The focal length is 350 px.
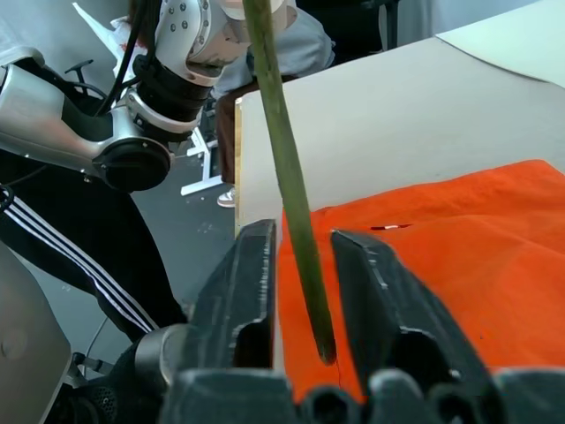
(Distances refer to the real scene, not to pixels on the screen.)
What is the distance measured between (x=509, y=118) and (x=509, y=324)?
277 millimetres

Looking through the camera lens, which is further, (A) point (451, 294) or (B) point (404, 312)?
(A) point (451, 294)

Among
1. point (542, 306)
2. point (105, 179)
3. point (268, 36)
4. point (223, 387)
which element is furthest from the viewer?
point (105, 179)

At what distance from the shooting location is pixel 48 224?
2.216 ft

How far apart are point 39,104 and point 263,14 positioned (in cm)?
26.9

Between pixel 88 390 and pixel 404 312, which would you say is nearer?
pixel 404 312

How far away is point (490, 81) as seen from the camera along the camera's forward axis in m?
0.462

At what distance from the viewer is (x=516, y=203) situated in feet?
0.932

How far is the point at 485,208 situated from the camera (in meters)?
0.291

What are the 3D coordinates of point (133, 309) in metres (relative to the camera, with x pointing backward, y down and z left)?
(-0.902, 0.261, 0.370)

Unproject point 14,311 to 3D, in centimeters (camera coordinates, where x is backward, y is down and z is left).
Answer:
(-23.4, 6.9, 17.7)

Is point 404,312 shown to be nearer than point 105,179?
Yes

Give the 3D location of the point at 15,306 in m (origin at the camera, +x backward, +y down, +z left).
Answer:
(-0.236, 0.066, 0.178)

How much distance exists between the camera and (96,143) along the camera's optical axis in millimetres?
306

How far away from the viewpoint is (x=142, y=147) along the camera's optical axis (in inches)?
12.34

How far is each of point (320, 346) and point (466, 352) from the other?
44 mm

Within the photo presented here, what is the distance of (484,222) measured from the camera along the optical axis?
0.907ft

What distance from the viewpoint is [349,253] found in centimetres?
8.2

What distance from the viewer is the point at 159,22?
26.4cm

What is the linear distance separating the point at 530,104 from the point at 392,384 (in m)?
0.469

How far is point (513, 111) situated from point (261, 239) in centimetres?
43.8

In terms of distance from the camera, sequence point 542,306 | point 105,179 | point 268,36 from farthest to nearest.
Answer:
point 105,179
point 542,306
point 268,36

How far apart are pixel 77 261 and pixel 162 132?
57.6 cm
